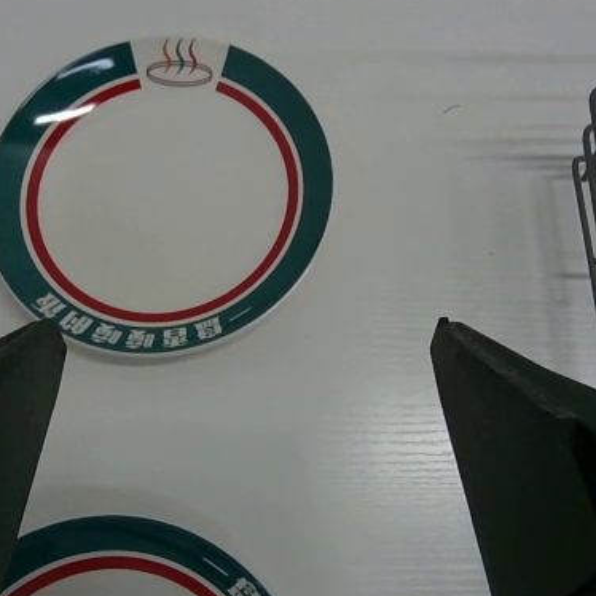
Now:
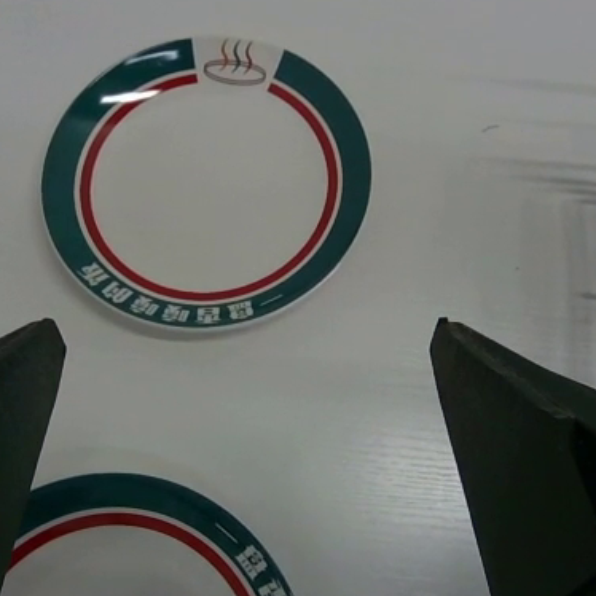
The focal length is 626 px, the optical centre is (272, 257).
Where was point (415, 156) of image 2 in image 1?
[376, 146]
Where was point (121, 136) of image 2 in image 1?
[64, 155]
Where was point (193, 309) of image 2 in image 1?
[159, 332]
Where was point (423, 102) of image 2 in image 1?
[379, 88]
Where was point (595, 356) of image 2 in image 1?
[577, 337]
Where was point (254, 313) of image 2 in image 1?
[223, 330]
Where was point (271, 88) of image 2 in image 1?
[219, 87]
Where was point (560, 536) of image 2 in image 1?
on the gripper
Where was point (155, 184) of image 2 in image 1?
[106, 201]
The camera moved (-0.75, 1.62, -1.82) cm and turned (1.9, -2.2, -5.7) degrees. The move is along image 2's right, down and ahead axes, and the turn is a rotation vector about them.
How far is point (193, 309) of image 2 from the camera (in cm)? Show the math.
In image 1: (159, 332)
Lens distortion: small
Without the rotation = (159, 332) rotated by (-1.9, 2.2, 5.7) degrees = (175, 342)
Parallax in y = 342 - 309 = 33 px
Pixels from centre = 342 - 257 = 85 px
Depth = (focal length · move down - pixels from centre · move ahead) / parallax = (626 · 1.62 - 85 · (-1.82)) / 33 = (1014.12 - (-154.7)) / 33 = 1168.82 / 33 = 35.4 cm
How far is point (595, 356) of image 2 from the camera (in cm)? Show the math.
In image 1: (577, 337)
Lens distortion: small
Without the rotation = (577, 337) rotated by (-1.9, 2.2, 5.7) degrees = (598, 392)
Parallax in y = 392 - 356 = 36 px
Pixels from centre = 392 - 257 = 135 px
Depth = (focal length · move down - pixels from centre · move ahead) / parallax = (626 · 1.62 - 135 · (-1.82)) / 36 = (1014.12 - (-245.7)) / 36 = 1259.82 / 36 = 35.0 cm
